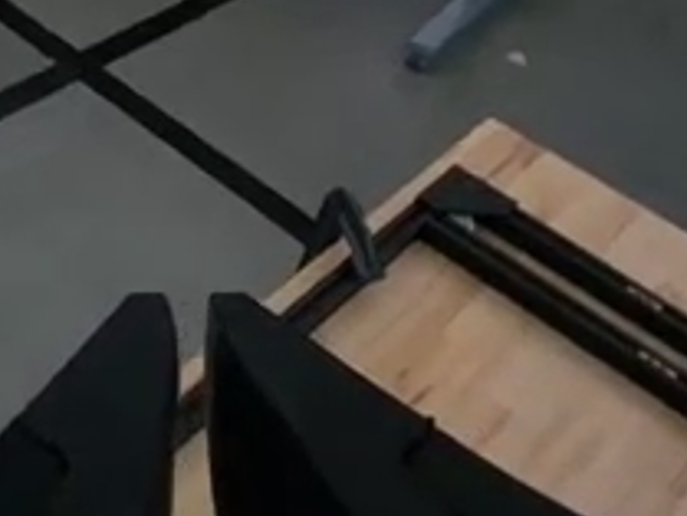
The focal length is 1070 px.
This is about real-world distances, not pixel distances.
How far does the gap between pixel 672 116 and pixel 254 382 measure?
9.228 ft

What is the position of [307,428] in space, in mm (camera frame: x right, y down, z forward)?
(-3, 12, 77)

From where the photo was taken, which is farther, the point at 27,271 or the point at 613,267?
the point at 27,271

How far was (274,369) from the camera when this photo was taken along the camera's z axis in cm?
8.7

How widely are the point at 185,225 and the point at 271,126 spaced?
1.281 ft

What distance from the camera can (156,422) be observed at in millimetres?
75

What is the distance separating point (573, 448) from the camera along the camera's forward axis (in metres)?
0.77

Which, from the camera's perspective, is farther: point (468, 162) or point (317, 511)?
point (468, 162)

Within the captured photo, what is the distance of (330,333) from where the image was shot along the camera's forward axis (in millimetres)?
770

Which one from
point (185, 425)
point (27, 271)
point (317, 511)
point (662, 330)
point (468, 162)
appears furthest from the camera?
point (27, 271)

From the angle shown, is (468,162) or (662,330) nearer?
(662,330)

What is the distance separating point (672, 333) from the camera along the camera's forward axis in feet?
2.82

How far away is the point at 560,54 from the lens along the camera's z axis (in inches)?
112.13

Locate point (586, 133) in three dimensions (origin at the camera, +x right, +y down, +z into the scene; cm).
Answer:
(54.3, -29.5, 262.4)

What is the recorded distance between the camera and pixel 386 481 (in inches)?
2.78

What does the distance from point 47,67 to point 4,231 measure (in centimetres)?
52.9

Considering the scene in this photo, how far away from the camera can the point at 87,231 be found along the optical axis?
2002 millimetres

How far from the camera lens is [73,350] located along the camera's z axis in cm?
180.3

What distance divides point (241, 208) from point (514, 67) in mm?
943

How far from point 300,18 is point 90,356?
2.67 meters

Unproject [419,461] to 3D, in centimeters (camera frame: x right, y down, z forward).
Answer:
(0.4, 1.3, 7.4)

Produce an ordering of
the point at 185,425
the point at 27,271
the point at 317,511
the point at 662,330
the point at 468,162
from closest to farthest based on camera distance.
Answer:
1. the point at 317,511
2. the point at 185,425
3. the point at 662,330
4. the point at 468,162
5. the point at 27,271
